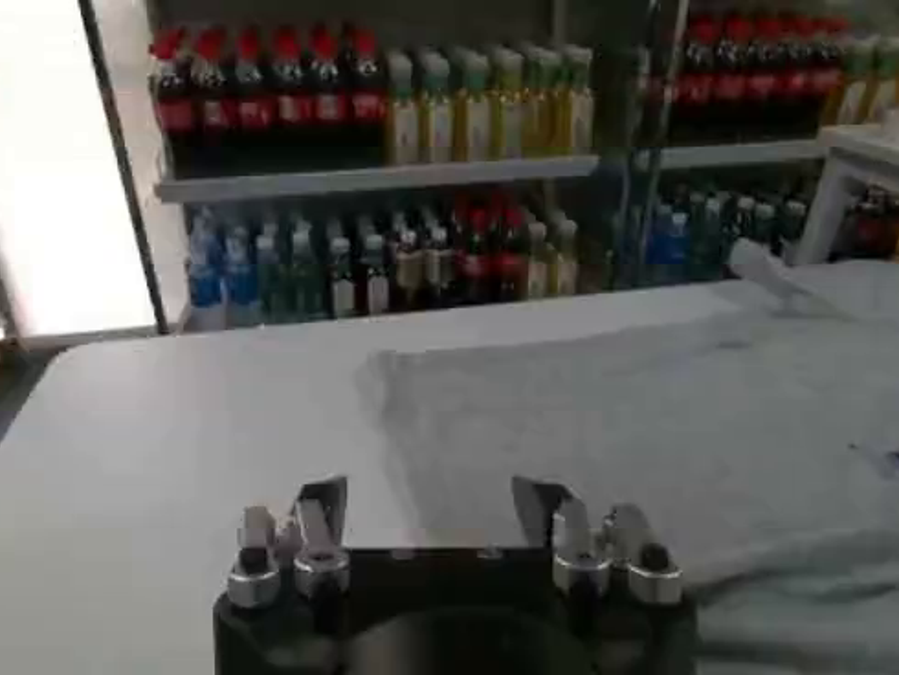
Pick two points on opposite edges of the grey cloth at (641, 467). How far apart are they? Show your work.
True size ≈ 28.3 cm
Endpoints: (389, 467), (881, 467)
Apparent size = 881 - 389 = 492 px
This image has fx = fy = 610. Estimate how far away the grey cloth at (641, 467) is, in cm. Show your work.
Distance from the camera = focal length * true size / apparent size = 610 * 28.3 / 492 = 35.1 cm
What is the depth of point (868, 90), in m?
1.286
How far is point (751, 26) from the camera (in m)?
1.242
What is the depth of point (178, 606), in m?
0.279
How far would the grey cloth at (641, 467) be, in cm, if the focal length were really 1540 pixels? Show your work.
Distance from the camera = focal length * true size / apparent size = 1540 * 28.3 / 492 = 88.6 cm
